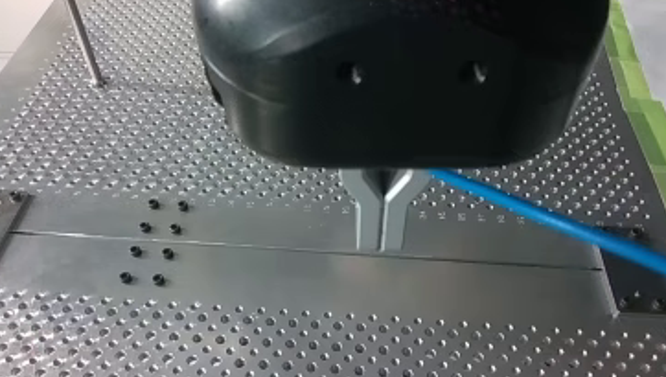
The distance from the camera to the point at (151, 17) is 818 mm.
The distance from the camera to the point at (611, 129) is 666 mm.
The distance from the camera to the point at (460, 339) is 480 mm.
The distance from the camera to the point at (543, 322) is 492 mm.
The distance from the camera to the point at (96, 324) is 487 mm.
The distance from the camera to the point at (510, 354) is 471 mm.
